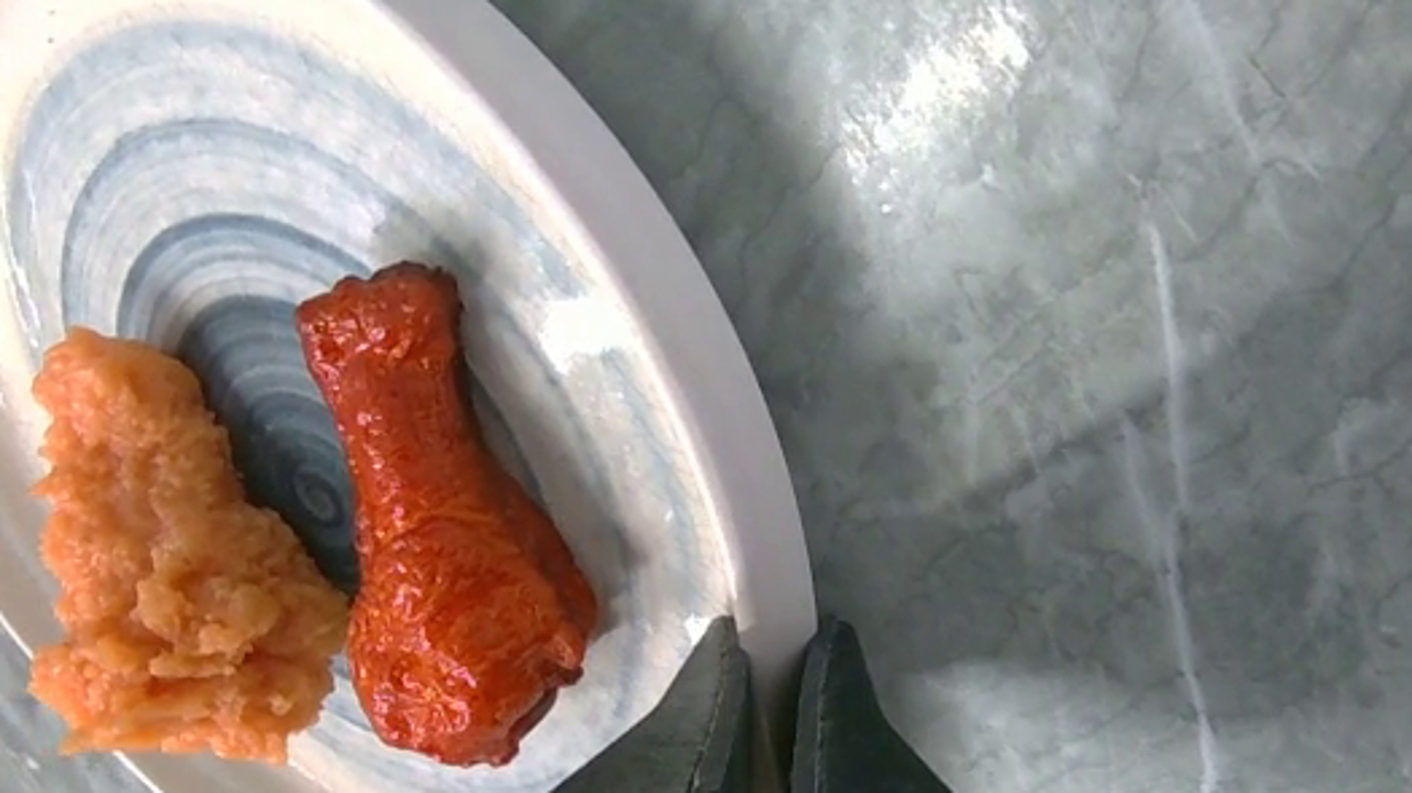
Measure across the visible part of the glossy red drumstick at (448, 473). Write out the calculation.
Real span ≈ 6.7 cm
Edges: (416, 264), (494, 764)
Apparent span = √((494 - 416)² + (764 - 264)²) = 506 px
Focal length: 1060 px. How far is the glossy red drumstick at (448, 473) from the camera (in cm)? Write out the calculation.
Distance = focal length · real span / apparent span = 1060 · 6.7 / 506 = 14.0 cm
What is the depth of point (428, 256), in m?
0.140
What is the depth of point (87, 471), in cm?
16.3
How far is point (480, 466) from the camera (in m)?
0.141
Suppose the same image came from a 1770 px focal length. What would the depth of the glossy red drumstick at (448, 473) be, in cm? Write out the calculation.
Distance = focal length · real span / apparent span = 1770 · 6.7 / 506 = 23.4 cm
